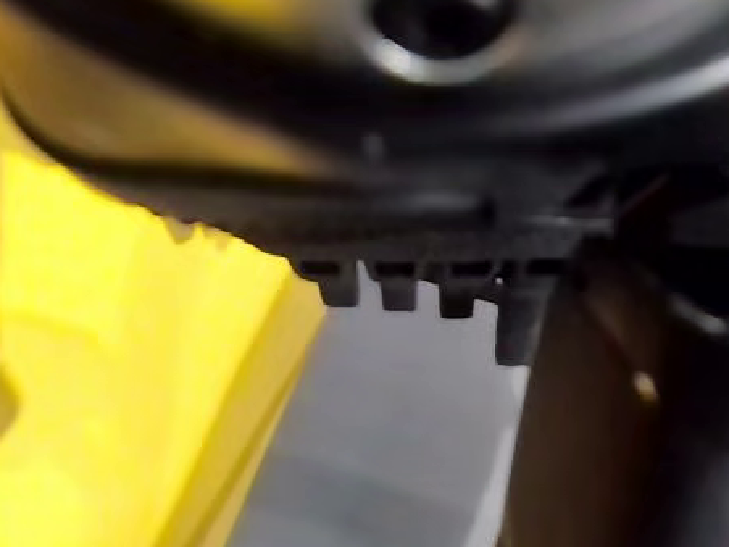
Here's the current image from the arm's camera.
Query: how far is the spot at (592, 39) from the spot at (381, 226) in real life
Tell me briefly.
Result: Roughly 1.2 in in a straight line.
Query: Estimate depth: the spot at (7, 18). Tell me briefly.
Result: 1.9 in.
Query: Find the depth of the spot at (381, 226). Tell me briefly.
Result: It's 2.5 in away.
